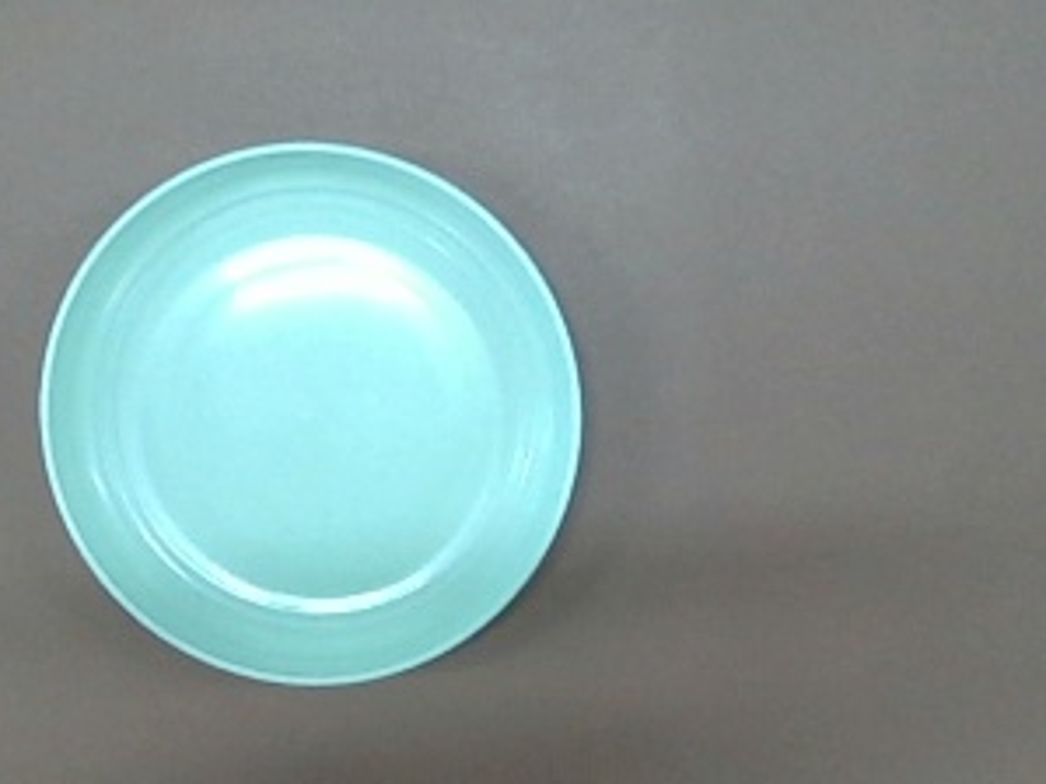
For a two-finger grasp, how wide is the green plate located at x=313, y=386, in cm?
19.7 cm
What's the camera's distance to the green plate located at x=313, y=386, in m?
0.512 m
